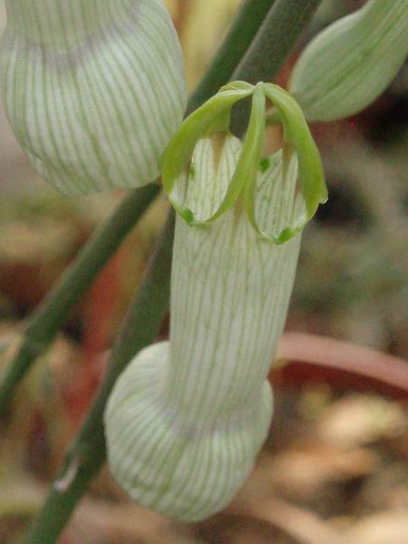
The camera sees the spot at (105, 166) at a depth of 6.6 inches.
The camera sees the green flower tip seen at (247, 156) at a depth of 6.4 inches.
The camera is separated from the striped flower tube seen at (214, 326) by 7.2 inches.
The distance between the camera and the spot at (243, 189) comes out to 6.5 inches.
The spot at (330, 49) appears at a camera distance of 7.3 inches.
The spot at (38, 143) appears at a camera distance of 6.5 inches.
